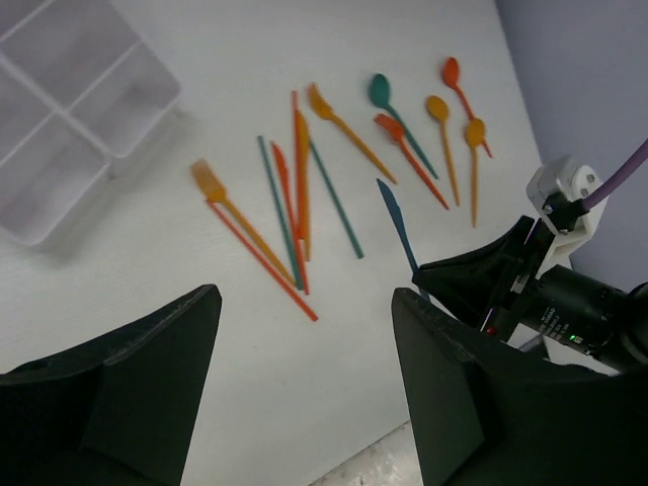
The distance between the camera and the point at (235,277) comes out to 0.434 meters.
In this image, the depth of the white tray at (106,163) is roughly 0.324 meters.
Of the red stick at (259,257) and the point at (23,35), the one sitting further away is the red stick at (259,257).
The distance between the lens and the orange fork at (210,183) is 0.432 meters.
The segment joining the red stick at (259,257) and the orange fork at (210,183) has a length of 0.098 meters.
From where the picture was taken, the point at (620,43) is about 0.623 meters away.
With the point at (143,47) set to zero depth, the point at (254,124) sits at 0.134 meters.
